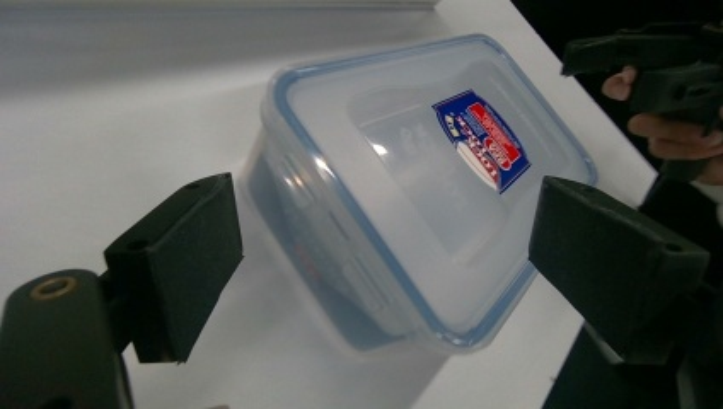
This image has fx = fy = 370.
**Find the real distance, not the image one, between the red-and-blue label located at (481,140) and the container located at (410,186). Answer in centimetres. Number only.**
5.8

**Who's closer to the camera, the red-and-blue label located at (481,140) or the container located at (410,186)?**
container

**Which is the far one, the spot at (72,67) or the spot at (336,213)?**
spot at (72,67)

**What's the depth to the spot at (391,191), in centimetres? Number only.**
13.4

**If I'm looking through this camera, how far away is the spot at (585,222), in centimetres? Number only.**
8.6

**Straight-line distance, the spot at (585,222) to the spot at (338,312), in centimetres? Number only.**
12.1

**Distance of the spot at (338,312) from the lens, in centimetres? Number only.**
17.7

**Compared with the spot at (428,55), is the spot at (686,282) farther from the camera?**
No.

